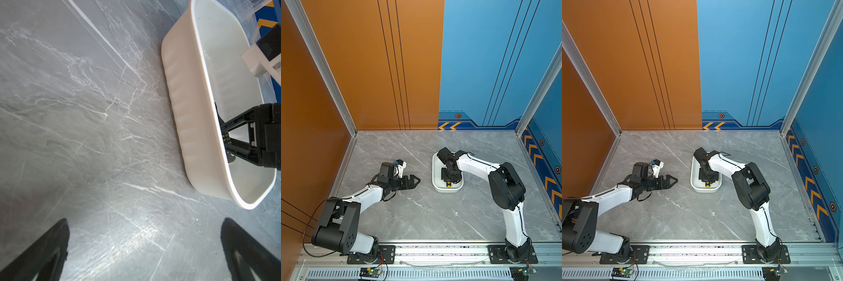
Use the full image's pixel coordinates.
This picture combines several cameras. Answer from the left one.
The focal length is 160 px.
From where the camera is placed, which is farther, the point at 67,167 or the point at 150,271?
the point at 150,271

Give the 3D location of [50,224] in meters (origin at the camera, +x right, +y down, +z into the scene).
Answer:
(-0.066, 0.058, 0.121)

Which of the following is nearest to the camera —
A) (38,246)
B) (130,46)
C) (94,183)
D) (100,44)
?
(38,246)

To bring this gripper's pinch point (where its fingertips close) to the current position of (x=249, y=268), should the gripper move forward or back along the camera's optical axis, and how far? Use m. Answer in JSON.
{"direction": "back", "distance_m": 0.022}

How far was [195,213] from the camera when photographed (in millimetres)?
206

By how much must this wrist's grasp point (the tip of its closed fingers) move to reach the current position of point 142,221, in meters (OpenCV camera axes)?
(-0.003, 0.028, 0.067)

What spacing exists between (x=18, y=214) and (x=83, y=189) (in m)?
0.043

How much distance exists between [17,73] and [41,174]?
0.075m

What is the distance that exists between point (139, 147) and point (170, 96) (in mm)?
83

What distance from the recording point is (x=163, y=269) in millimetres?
166

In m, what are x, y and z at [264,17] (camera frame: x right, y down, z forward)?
(0.498, -0.460, 0.592)

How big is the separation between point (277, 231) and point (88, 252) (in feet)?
1.436

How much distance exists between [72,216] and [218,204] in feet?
0.683

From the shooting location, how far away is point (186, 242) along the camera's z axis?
18.9cm

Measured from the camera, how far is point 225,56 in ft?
0.902

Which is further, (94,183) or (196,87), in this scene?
(196,87)

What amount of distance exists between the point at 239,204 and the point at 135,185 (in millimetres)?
105

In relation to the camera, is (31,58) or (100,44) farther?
(100,44)

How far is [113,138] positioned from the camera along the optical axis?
15.9 centimetres

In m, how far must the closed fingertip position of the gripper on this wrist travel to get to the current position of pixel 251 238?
0.053

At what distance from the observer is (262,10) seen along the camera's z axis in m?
0.595

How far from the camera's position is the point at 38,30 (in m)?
0.138

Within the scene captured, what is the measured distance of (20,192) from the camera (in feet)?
0.377

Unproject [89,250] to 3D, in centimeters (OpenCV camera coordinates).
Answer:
(-4.1, 8.4, 13.1)

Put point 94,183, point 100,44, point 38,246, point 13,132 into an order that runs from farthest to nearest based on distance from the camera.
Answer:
point 100,44 → point 94,183 → point 13,132 → point 38,246

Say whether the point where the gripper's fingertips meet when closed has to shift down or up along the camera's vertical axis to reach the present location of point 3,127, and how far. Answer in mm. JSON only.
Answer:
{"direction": "up", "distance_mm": 58}

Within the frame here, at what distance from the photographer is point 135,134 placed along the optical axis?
17.4cm
